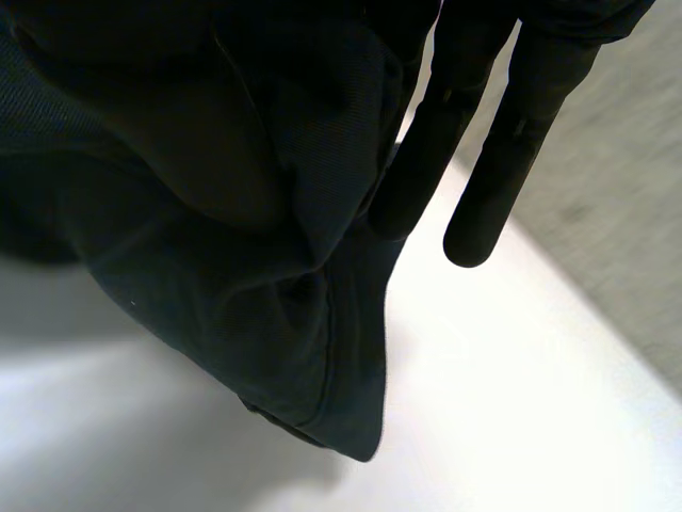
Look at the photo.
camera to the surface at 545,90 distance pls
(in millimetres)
Somewhere near 106 millimetres.
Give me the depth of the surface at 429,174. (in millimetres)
Its depth is about 131 millimetres.
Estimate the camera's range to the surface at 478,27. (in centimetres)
It's roughly 10.9 centimetres from the lens.
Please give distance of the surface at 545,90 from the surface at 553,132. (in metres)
Close to 0.542 metres.
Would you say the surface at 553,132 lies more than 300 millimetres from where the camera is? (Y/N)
Y
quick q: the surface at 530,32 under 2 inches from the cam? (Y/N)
N
